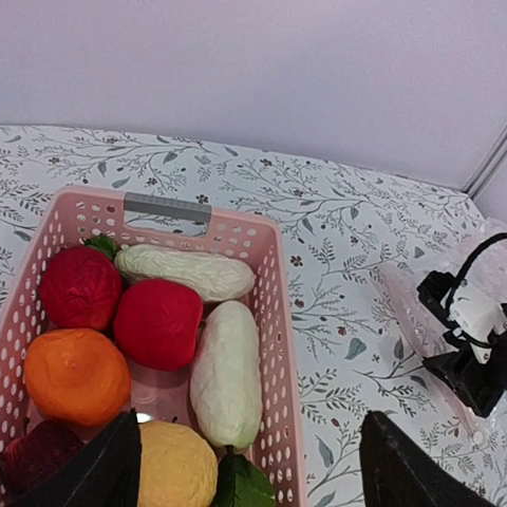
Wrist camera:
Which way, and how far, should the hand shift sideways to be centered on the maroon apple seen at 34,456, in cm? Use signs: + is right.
-12.9

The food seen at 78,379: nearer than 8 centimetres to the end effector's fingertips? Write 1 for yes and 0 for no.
0

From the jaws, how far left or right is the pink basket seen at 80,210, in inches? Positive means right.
-6.2

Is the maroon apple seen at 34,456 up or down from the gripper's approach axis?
down

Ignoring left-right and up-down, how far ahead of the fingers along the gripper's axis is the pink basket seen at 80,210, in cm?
22.9

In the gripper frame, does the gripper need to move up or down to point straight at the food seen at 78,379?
down

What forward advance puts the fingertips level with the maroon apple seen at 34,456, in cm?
3.2

